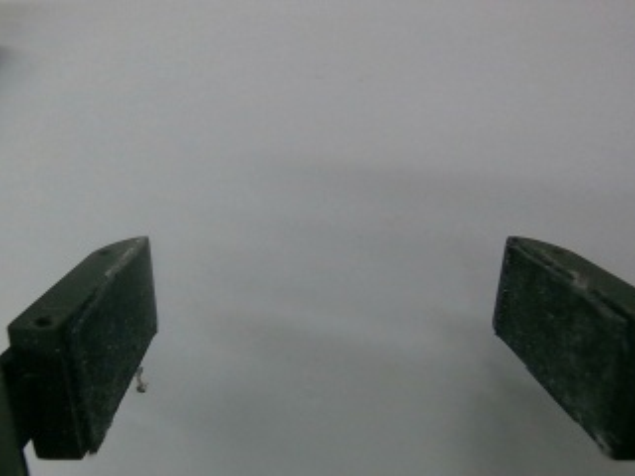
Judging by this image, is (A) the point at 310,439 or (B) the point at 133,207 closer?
(A) the point at 310,439

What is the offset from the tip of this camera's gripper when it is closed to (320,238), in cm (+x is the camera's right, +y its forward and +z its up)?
(-0.1, 2.5, 0.6)

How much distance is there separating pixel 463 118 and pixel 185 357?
0.126 m

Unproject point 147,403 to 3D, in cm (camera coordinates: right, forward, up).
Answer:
(-4.6, 11.4, -4.5)

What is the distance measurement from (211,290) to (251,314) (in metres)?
0.015

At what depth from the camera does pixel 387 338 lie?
119 millimetres

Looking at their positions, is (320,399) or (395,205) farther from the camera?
(395,205)

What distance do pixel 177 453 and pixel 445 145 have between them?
0.127 meters

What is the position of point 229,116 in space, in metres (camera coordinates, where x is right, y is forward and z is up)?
(-0.036, 0.171, 0.049)

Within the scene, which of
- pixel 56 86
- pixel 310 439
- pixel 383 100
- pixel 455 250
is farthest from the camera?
pixel 56 86

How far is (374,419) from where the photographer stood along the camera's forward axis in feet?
0.356

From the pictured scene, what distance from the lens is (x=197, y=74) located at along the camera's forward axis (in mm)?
189

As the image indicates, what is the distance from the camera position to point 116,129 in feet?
0.577

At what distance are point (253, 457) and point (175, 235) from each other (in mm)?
74

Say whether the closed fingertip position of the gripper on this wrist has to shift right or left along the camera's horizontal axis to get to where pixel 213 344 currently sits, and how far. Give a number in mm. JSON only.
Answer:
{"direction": "left", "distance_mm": 32}

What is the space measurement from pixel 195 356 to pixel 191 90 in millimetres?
117

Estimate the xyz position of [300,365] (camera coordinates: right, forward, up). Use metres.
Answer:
(-0.005, 0.117, -0.035)

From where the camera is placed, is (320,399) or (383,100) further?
(383,100)

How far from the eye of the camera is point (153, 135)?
0.560ft

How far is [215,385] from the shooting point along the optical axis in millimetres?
116

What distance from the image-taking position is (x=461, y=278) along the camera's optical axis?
0.127m

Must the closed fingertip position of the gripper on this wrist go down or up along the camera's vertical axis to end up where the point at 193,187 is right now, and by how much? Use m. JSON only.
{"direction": "up", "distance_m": 0.025}

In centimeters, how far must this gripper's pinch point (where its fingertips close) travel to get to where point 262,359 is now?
3.3

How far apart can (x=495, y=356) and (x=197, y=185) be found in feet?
0.359

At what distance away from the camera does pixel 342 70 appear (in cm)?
17.8

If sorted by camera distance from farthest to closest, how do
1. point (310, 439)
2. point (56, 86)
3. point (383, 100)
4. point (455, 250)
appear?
point (56, 86) > point (383, 100) > point (455, 250) > point (310, 439)

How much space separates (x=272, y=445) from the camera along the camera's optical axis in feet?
0.352
